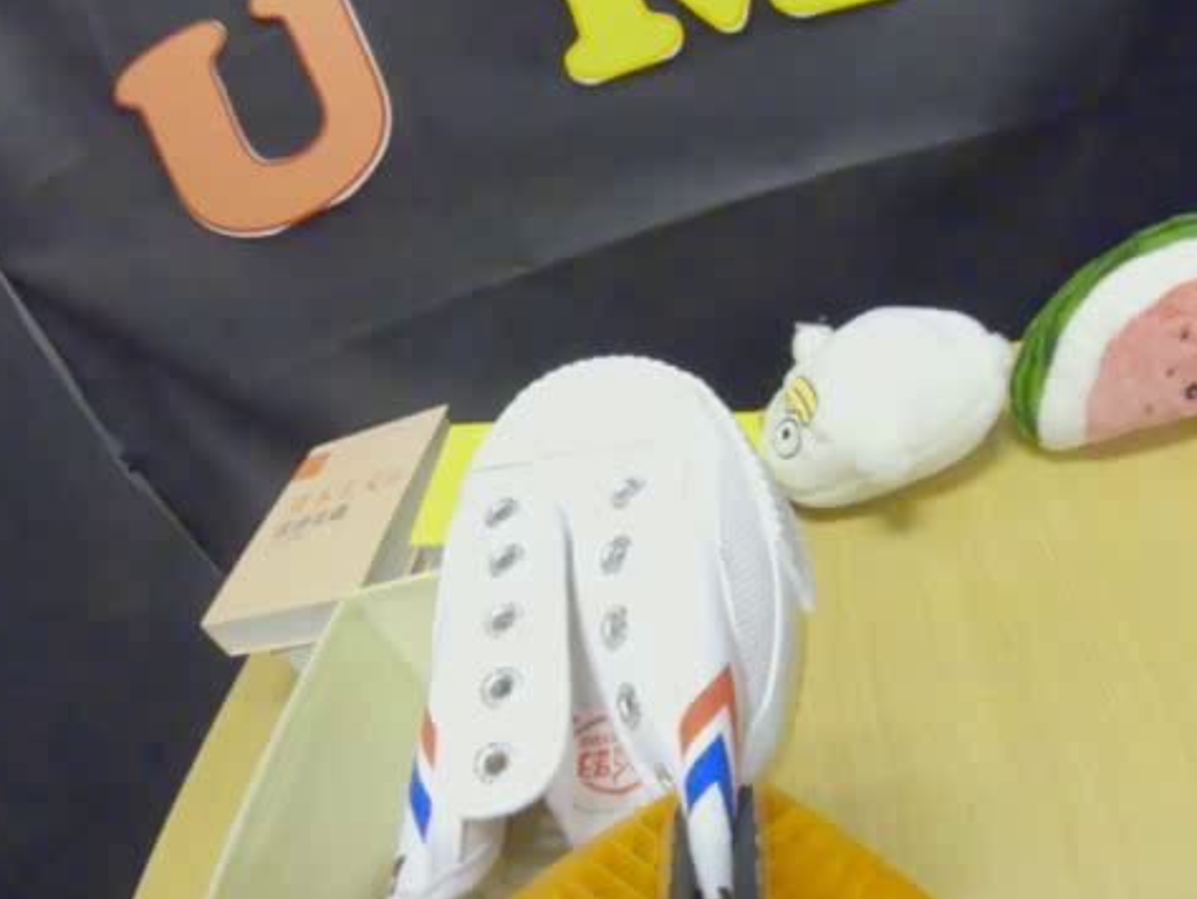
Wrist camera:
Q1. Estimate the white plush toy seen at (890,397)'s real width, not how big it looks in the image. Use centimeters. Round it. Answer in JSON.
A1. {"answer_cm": 17}

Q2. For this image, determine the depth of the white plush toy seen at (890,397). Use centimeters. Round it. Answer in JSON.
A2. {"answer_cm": 55}

